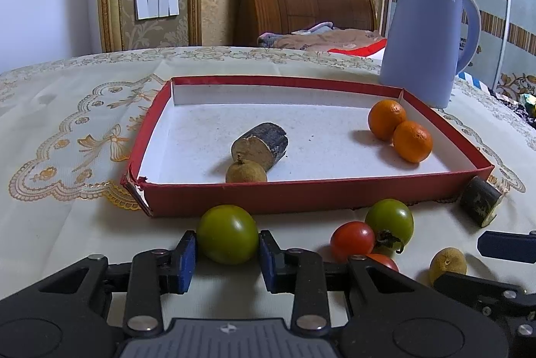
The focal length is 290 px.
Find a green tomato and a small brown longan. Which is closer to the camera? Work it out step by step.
Green tomato: pixel (229, 239), depth ≈ 13.9 cm
Small brown longan: pixel (246, 173), depth ≈ 19.2 cm
Compare the depths: 13.9 < 19.2
Closer: green tomato
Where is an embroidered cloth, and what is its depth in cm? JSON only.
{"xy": [38, 129], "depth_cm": 29.6}
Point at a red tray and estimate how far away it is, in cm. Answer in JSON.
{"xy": [307, 192], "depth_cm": 17.6}
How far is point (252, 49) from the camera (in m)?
0.61
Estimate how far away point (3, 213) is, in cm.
18.1
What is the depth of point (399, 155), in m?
0.25
